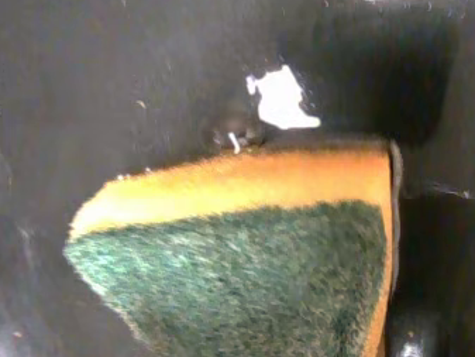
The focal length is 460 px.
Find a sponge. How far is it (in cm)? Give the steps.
Pixel: (268, 325)
Endpoints: (113, 310), (386, 310)
Apparent span = 386 - 113 = 273 px
Physical span ≈ 4.7 cm
Depth = focal length × physical span / apparent span = 460 × 4.7 / 273 = 7.9 cm
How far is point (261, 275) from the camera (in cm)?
7.3
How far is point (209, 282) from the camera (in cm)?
7.5
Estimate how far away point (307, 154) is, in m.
0.08
